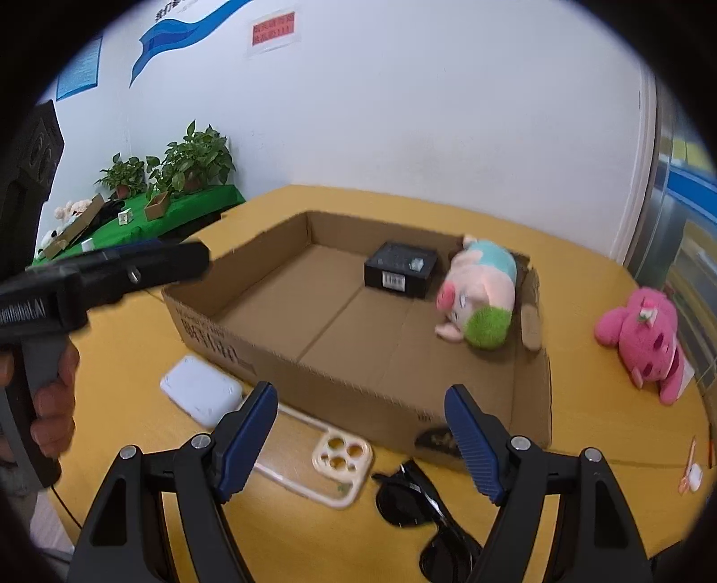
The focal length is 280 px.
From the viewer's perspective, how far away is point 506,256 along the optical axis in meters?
0.362

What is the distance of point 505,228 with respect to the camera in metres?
0.740

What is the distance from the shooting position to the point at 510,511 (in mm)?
47

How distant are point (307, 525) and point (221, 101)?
151.7 cm

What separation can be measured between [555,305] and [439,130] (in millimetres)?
653

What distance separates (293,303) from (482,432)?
360 millimetres

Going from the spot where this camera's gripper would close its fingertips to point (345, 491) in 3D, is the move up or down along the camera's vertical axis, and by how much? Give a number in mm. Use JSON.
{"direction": "down", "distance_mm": 125}

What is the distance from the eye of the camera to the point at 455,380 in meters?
0.303

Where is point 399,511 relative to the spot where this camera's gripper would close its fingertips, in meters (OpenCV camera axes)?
(0.033, 0.137, 0.062)

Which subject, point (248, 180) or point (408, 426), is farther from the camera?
point (248, 180)

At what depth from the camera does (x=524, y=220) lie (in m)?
0.780

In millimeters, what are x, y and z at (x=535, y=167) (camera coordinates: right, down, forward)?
(560, -459, 662)

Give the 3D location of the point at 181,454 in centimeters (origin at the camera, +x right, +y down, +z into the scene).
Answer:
(-5.5, 4.5, 6.4)

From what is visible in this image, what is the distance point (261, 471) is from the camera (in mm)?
217

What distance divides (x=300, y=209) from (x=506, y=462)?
83.3 cm

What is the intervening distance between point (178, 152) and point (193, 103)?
0.357m

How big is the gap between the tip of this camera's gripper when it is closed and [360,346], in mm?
216

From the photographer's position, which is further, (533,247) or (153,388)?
(533,247)

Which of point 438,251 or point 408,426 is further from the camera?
point 438,251

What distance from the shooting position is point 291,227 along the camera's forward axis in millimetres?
497

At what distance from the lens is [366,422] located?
0.225m

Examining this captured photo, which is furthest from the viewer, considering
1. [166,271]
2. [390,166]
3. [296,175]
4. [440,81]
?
[296,175]

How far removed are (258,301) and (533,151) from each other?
887 mm

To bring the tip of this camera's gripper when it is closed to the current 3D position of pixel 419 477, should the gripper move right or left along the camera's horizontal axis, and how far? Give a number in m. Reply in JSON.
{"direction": "right", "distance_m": 0.052}

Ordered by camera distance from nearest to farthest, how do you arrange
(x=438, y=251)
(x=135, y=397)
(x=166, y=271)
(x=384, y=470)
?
(x=166, y=271), (x=384, y=470), (x=135, y=397), (x=438, y=251)

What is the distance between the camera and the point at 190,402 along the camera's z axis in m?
0.245

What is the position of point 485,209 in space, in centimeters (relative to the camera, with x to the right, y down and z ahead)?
(42.6, -34.3, 82.5)
